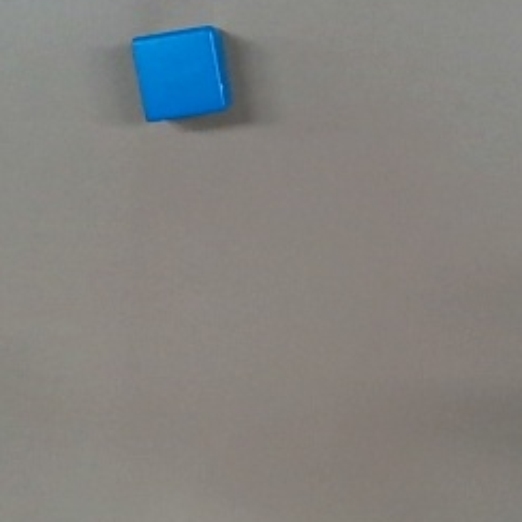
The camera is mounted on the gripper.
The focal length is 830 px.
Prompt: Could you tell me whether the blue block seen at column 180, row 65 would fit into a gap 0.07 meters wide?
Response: Yes

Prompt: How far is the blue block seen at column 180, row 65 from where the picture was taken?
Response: 48.3 centimeters

